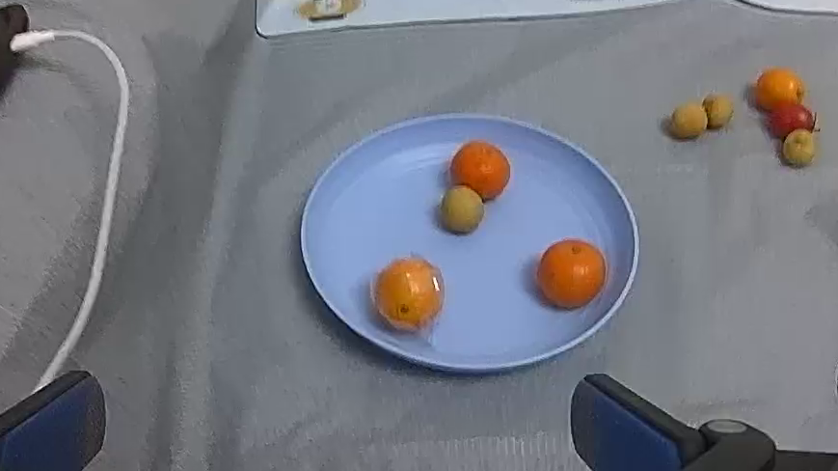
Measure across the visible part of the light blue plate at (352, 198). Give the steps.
True size ~ 19.9 cm
Edge pixels: (300, 244), (638, 244)
Apparent size = 638 - 300 = 338 px
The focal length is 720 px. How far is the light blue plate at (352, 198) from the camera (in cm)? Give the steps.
Depth = focal length * true size / apparent size = 720 * 19.9 / 338 = 42.4 cm
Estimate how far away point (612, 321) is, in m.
0.384
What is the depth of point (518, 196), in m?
0.450
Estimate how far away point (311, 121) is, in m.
0.535
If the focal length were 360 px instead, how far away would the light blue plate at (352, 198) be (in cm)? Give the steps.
Depth = focal length * true size / apparent size = 360 * 19.9 / 338 = 21.2 cm
